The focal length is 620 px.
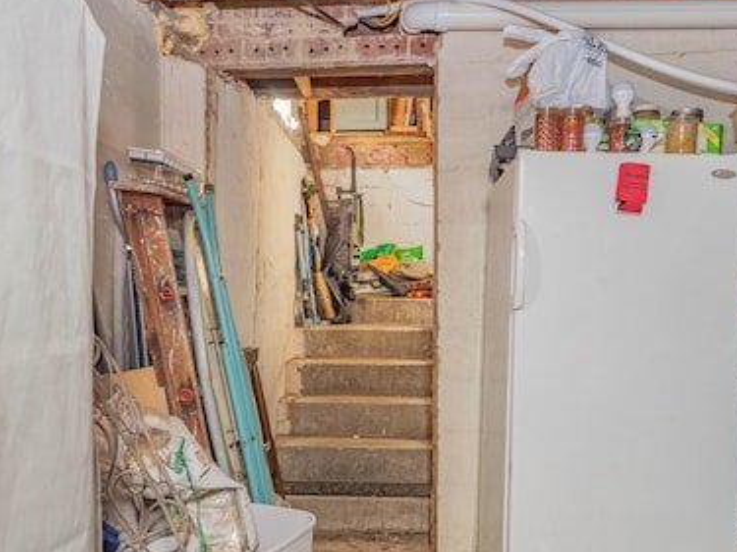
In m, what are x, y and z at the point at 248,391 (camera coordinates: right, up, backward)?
(-0.42, -0.41, -2.13)

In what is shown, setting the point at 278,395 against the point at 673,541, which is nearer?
the point at 673,541

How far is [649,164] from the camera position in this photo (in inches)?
70.1

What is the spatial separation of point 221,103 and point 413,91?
2.84ft

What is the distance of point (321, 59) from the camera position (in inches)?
95.9

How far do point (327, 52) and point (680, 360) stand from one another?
1675 millimetres

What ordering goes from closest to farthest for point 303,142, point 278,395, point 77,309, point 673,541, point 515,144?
point 77,309 → point 673,541 → point 515,144 → point 278,395 → point 303,142

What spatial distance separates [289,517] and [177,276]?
0.86 metres

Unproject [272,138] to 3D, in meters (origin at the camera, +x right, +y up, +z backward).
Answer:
(-0.55, 0.77, -3.55)

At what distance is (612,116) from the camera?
2.02 meters

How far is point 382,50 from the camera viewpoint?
7.96 ft

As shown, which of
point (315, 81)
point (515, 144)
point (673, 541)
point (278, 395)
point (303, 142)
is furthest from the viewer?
point (303, 142)

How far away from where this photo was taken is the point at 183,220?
6.69ft

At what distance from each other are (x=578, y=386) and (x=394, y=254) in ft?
12.3

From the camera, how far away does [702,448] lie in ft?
5.76

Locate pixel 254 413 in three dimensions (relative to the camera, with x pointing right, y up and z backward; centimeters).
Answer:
(-40, -49, -217)

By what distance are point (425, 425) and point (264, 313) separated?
1.06 m

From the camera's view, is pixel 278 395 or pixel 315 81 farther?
pixel 278 395

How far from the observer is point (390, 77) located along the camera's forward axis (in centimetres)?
277

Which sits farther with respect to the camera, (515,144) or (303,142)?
(303,142)

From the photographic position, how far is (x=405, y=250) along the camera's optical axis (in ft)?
18.4

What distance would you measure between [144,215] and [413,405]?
1.99 m

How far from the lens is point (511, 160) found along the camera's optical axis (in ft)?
6.58
